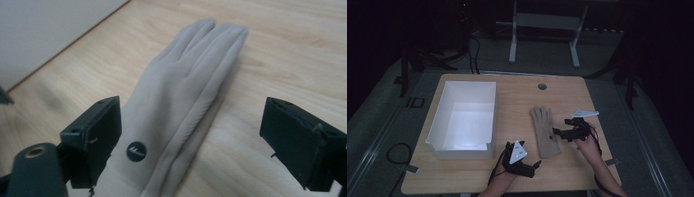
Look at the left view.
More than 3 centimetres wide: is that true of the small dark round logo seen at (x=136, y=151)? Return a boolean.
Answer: false
